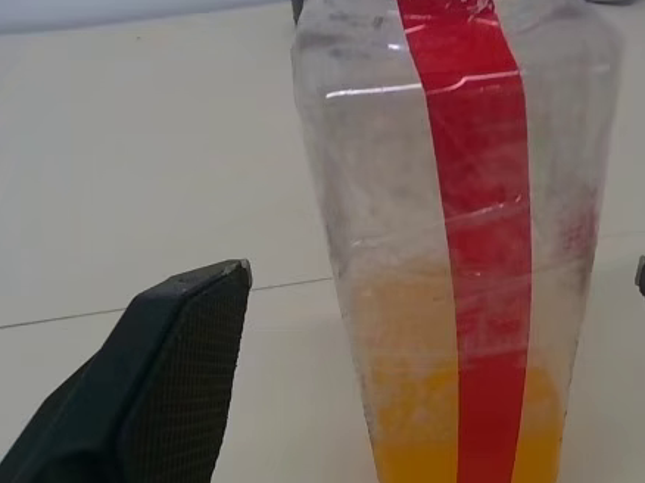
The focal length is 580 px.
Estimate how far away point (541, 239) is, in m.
0.083
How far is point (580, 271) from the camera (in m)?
0.091
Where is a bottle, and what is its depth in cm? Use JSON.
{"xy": [454, 74], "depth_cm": 7.1}
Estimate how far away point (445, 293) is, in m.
0.088
